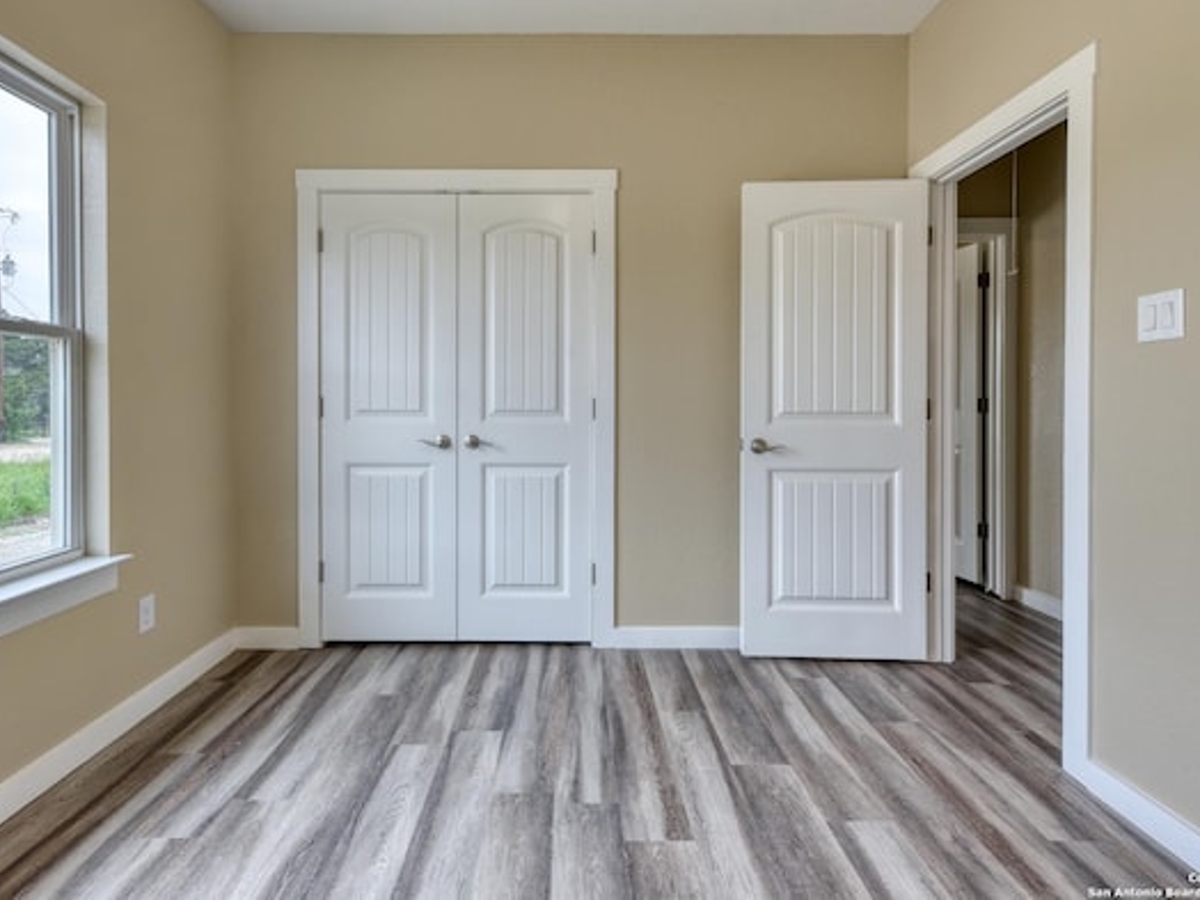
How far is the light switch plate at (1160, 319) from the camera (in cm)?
148.1
